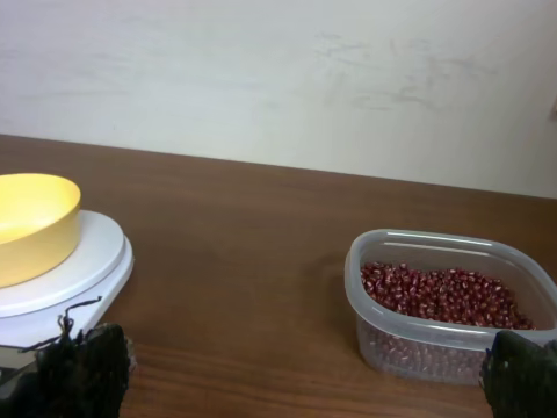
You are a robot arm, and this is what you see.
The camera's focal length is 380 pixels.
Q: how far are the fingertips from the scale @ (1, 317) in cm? 29.0 centimeters
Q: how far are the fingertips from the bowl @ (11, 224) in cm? 37.1 centimeters
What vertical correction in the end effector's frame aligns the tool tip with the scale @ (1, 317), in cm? 11.4 centimeters down
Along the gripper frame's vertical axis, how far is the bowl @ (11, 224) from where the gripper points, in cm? 8.5 centimeters down
